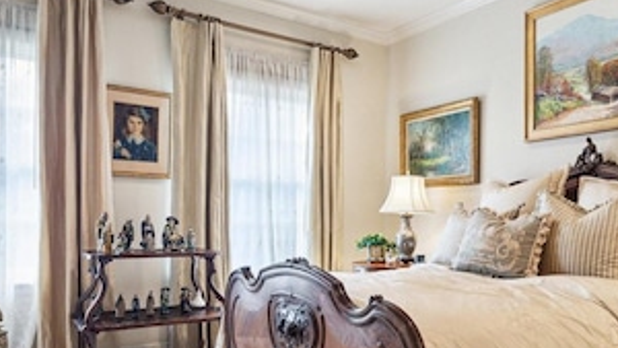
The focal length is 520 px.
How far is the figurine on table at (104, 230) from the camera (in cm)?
337.7
